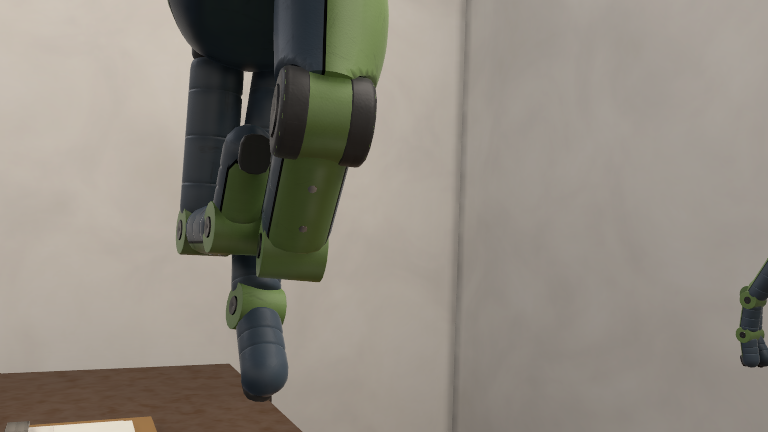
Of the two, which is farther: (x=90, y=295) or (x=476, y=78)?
(x=476, y=78)

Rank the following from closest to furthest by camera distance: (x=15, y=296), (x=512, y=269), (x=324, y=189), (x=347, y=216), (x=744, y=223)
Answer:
(x=324, y=189) → (x=744, y=223) → (x=15, y=296) → (x=512, y=269) → (x=347, y=216)

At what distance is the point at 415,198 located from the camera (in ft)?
8.162

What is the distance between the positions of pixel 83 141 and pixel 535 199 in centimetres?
139.0

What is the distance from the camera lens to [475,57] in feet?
8.216

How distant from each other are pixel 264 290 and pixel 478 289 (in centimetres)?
225.1

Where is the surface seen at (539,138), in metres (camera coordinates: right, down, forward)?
(0.487, -0.243, 2.131)

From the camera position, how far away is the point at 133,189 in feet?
6.863

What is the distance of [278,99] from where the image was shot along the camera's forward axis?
15.0 centimetres

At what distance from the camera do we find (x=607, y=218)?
184.0cm

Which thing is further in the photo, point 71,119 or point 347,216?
point 347,216

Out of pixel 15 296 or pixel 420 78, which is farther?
pixel 420 78

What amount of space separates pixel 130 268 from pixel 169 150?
385 mm

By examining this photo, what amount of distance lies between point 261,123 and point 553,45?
200.9 cm

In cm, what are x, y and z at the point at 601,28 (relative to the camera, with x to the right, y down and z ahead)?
(60.6, -52.2, 189.5)

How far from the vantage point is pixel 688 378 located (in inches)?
62.01

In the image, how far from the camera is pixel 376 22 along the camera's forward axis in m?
0.166

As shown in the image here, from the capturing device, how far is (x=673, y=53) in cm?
165.8

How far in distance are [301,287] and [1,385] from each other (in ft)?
3.058

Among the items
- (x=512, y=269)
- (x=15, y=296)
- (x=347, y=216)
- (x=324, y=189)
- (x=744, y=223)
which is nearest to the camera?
(x=324, y=189)

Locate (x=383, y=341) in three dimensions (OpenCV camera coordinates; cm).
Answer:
(-0.2, 44.8, 242.9)

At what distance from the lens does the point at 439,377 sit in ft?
8.268

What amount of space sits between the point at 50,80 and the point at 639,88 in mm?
1661
